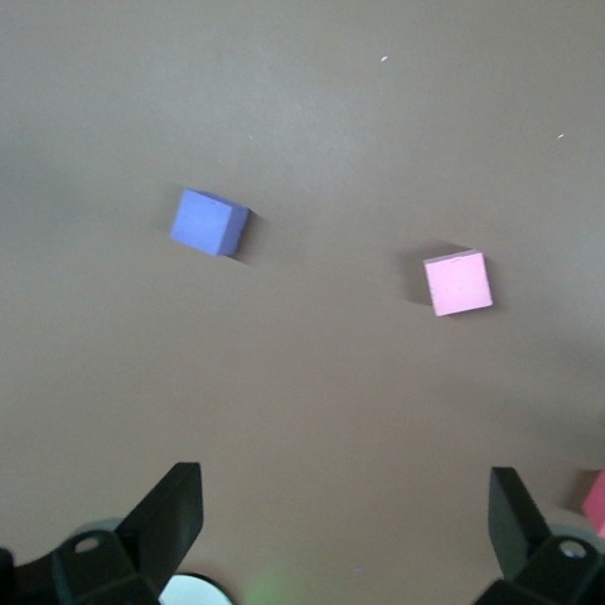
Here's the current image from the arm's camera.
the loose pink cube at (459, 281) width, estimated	65 mm.
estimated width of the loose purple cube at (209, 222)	76 mm.
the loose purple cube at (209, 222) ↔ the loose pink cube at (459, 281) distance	291 mm.
